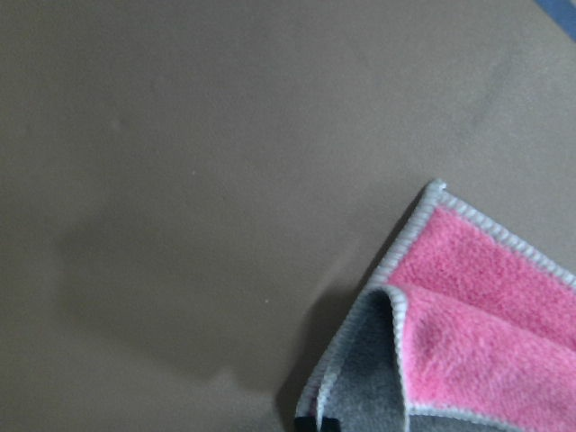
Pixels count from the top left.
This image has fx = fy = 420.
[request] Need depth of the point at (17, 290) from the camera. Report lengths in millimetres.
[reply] 141 mm
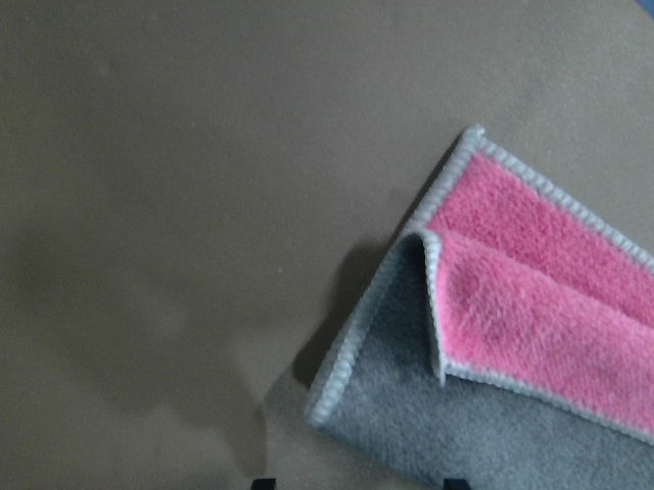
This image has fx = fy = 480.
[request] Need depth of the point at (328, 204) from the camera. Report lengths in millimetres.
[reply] 160 mm
